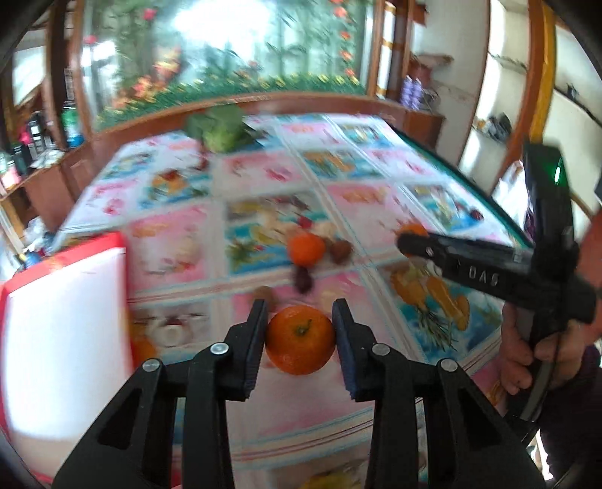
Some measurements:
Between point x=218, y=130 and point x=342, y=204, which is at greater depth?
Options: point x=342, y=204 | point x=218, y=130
point x=218, y=130
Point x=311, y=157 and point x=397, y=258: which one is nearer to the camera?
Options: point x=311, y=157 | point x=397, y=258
point x=397, y=258
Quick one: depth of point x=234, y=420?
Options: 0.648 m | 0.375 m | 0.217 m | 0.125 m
0.125 m
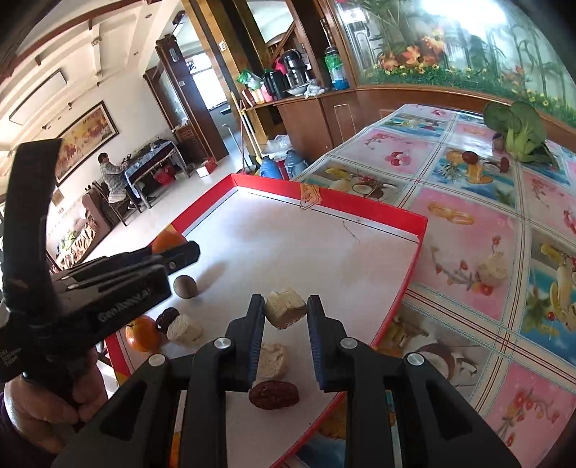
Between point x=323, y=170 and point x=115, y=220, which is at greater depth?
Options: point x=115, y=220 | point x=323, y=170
point x=115, y=220
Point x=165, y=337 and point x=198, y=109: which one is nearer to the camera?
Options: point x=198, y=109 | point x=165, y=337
point x=165, y=337
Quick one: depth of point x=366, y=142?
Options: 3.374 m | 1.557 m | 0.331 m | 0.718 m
0.331 m
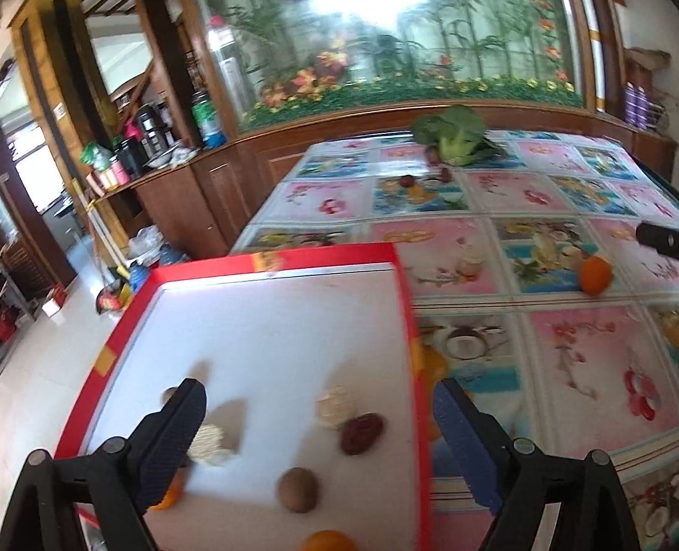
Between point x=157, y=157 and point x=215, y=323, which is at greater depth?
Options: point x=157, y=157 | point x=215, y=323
point x=157, y=157
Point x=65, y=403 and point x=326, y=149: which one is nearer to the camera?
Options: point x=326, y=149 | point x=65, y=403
point x=326, y=149
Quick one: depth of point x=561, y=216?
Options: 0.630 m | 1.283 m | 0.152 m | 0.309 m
0.309 m
